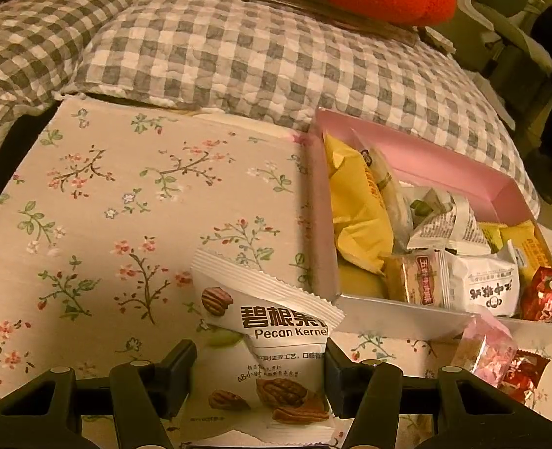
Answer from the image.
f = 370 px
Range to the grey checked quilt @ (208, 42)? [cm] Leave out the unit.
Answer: 31.4
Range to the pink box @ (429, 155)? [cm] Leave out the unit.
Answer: 36.3
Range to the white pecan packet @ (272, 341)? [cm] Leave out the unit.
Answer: 12.8
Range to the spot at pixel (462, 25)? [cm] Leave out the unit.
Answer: 173.7
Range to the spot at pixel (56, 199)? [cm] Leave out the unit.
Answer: 22.9
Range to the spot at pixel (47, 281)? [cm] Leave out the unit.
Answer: 19.2
